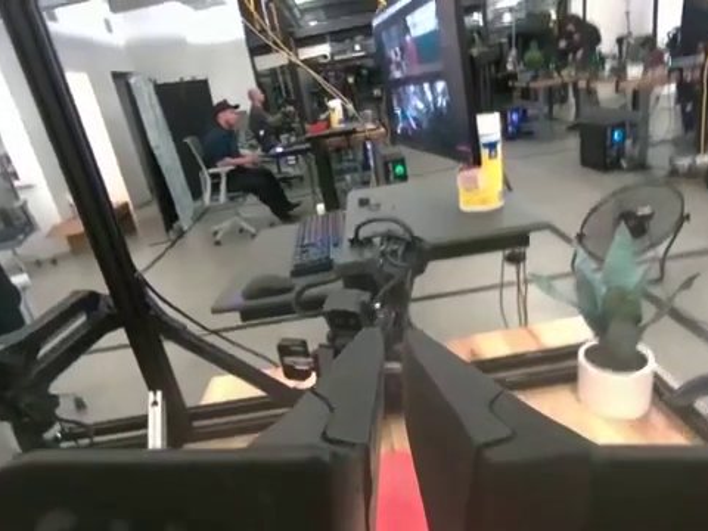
**Question:** How far is the point at (282, 319) from the point at (294, 22)?
(A) 194 centimeters
(B) 421 centimeters
**Answer:** B

**Question:** Which is at less depth: the point at (627, 356) or the point at (422, 292)?
(A) the point at (627, 356)
(B) the point at (422, 292)
**Answer:** A

**Question:** Range to the point at (241, 64)?
(A) 503 centimeters
(B) 1829 centimeters
(C) 3488 centimeters
(D) 959 centimeters
**Answer:** A

**Question:** Could you work out the distance between the point at (422, 292) and the point at (685, 99)?
(A) 91 centimeters
(B) 171 centimeters
(C) 605 centimeters
(D) 321 centimeters
**Answer:** D

**Question:** Need to know the nearer one: the point at (685, 99) or the point at (282, 319).
(A) the point at (685, 99)
(B) the point at (282, 319)
**Answer:** B

**Question:** Which of these two is further from the camera: the point at (463, 244), the point at (294, 22)?
(A) the point at (463, 244)
(B) the point at (294, 22)
**Answer:** B

